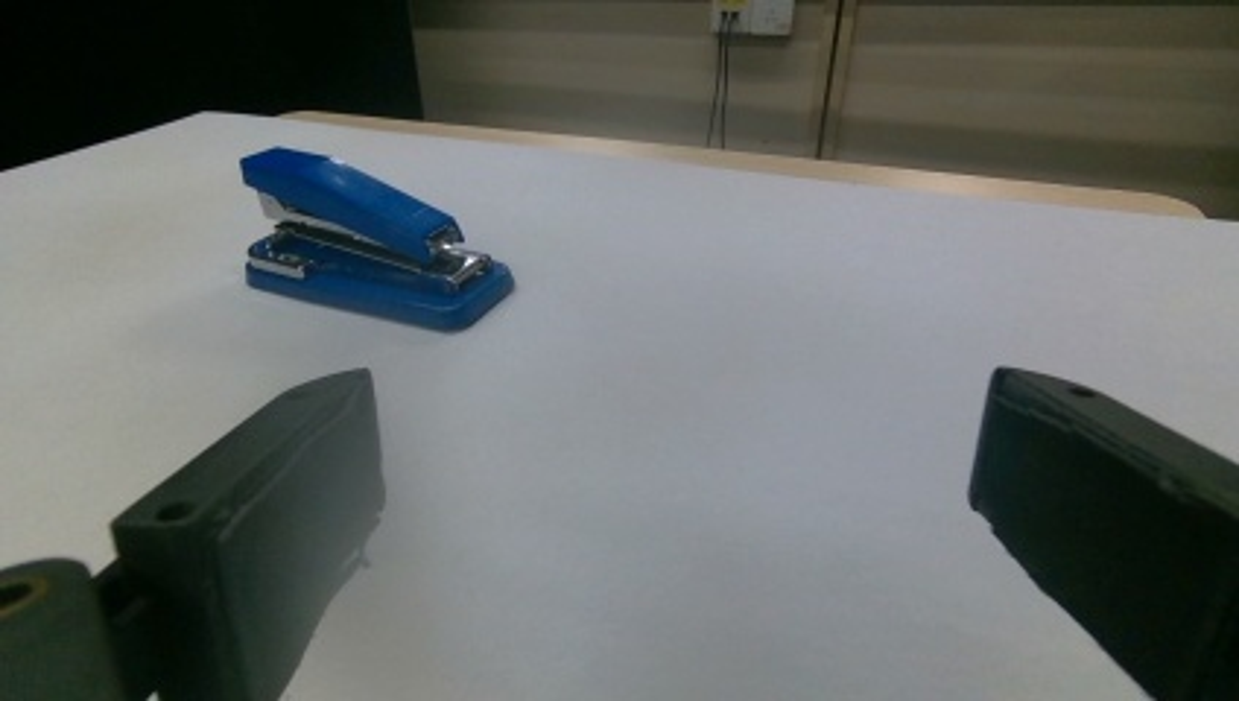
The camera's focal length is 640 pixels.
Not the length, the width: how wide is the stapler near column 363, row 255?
That'd be about 5.7 cm.
